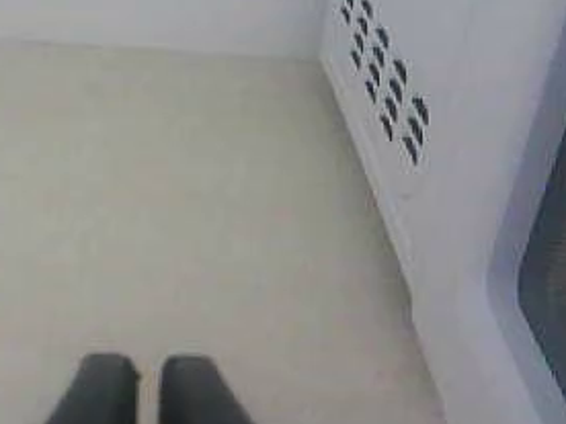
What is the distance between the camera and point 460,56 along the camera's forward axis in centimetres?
41.1

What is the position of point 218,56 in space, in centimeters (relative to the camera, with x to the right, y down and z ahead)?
(-4.3, -10.4, 67.1)

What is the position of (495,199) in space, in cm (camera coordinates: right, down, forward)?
(7.7, -0.5, 38.2)

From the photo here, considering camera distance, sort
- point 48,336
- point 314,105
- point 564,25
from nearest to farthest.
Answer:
point 564,25 → point 48,336 → point 314,105

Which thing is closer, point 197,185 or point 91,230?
point 91,230

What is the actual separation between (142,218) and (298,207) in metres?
0.083

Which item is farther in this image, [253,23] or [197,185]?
[253,23]

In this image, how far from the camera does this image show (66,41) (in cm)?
64.9

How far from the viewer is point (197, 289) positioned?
0.452 meters

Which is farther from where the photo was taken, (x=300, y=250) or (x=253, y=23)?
(x=253, y=23)

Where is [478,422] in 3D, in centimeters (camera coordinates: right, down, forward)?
(7.2, 7.9, 39.1)

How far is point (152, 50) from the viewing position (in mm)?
661

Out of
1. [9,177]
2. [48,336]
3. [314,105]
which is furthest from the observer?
[314,105]

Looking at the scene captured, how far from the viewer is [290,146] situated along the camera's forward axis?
0.578 meters

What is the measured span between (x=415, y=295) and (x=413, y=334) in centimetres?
1.7

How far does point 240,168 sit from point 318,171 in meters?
0.043

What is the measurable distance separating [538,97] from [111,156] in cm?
25.9

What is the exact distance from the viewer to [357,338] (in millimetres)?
440

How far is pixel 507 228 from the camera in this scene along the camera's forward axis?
0.380 m

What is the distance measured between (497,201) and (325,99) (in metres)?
0.268

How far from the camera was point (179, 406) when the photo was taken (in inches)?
4.01

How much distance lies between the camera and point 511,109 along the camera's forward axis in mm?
367

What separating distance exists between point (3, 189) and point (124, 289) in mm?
102
